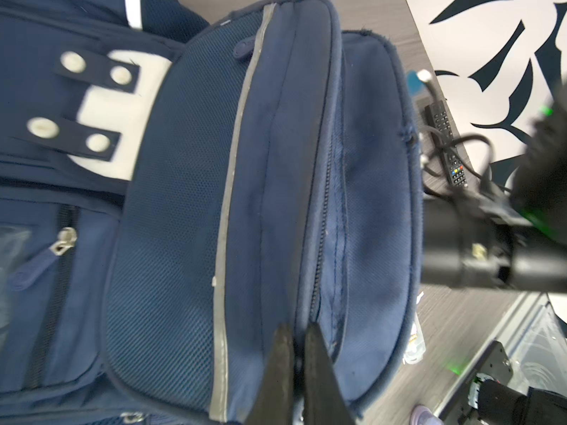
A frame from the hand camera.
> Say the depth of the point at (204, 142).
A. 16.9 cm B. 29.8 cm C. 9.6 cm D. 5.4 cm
A
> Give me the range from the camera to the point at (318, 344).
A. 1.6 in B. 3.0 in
B
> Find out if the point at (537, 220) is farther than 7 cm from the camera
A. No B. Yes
B
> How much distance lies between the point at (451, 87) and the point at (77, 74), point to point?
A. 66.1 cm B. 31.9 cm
A
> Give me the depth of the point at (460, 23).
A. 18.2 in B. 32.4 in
A
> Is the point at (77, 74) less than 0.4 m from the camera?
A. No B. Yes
B
